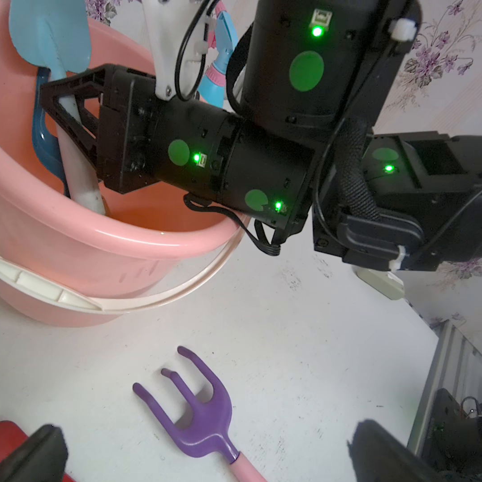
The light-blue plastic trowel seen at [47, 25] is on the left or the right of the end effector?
Left

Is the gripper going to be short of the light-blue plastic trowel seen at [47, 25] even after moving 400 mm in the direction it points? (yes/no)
No

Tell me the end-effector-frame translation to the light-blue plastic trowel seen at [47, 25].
Left: 114 mm; up: 133 mm; forward: 198 mm

